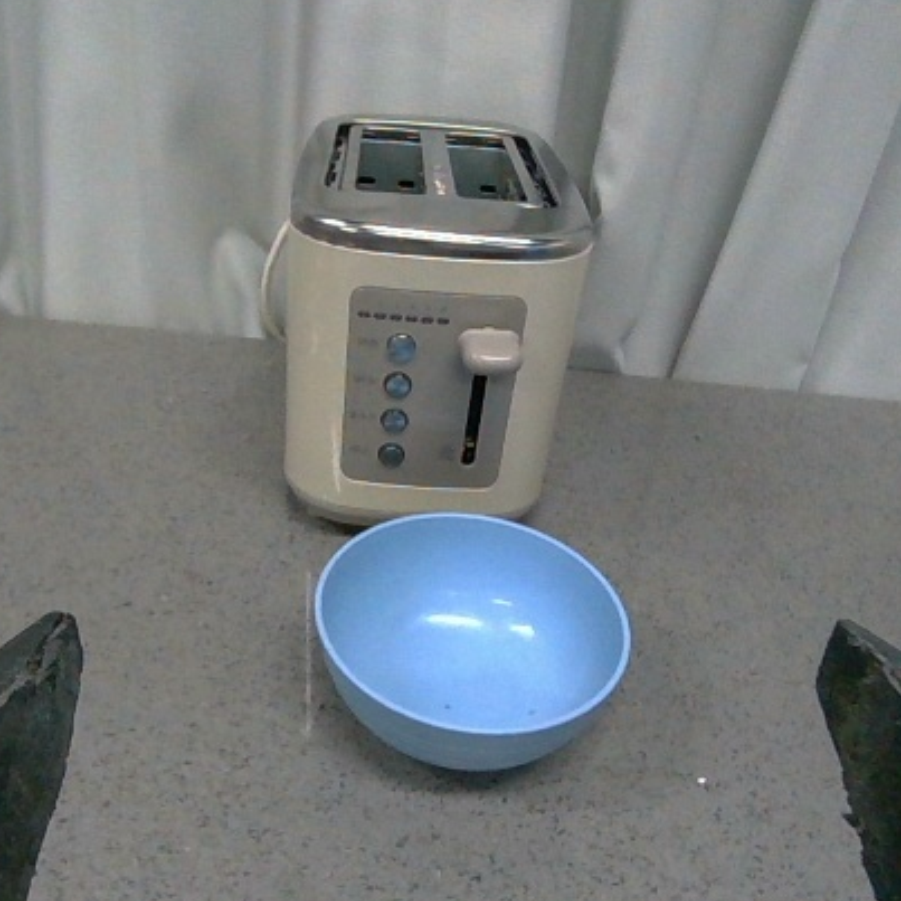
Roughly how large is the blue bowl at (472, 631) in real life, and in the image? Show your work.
True size ≈ 12.9 cm
Edge pixels: (323, 642), (629, 642)
Size in pixels = 629 - 323 = 306 px
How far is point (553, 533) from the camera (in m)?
0.527
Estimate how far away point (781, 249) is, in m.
0.629
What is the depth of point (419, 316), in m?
0.424
